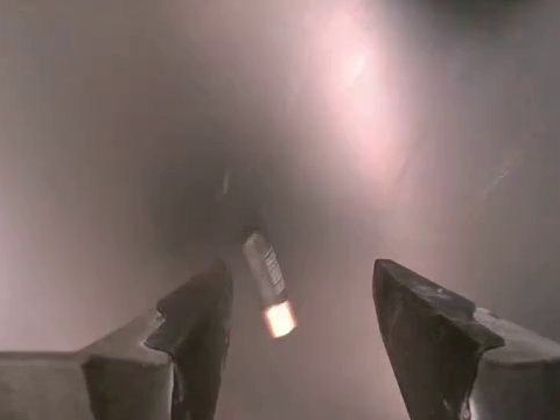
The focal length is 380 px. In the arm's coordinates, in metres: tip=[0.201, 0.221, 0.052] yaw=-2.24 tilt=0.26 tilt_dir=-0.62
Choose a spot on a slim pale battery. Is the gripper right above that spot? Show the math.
Slim pale battery: at (258, 251)
Spot straight below the gripper: (290, 241)
Gap right in the image ≈ -0.014 m
Gap up in the image ≈ -0.003 m
Image right, in the arm's axes = (cos(yaw), sin(yaw)) = (cos(-2.24), sin(-2.24)) = (-0.620, -0.784)
Image up, in the arm's axes = (-sin(yaw), cos(yaw)) = (0.784, -0.620)
Move = gap right × image right + gap up × image up = -0.014 × (-0.620, -0.784) + (-0.003) × (0.784, -0.620) = (0.006, 0.013) m
Goal = tip + move = (0.201, 0.221) + (0.006, 0.013) = (0.207, 0.234) m
Length of the move = √(0.006² + 0.013²) = 0.014 m
Lined up (within 0.02 m)? 0.014 < 0.02, so yes
